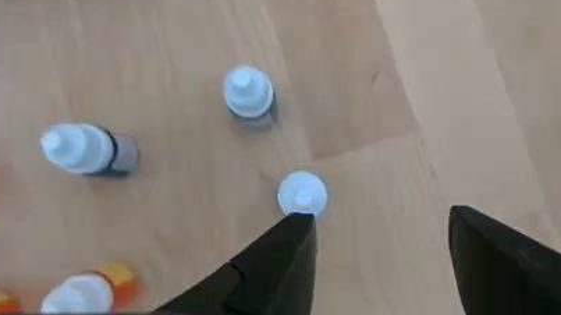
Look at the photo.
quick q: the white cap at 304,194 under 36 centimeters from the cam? Yep.
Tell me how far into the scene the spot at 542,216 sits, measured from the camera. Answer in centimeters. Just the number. 18.6
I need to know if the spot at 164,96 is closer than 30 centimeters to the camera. Yep.
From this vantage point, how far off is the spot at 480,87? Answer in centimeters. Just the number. 19.4
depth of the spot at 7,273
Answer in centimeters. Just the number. 19.4
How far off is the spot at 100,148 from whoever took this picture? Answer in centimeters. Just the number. 16.8
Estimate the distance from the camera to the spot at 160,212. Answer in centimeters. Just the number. 19.4
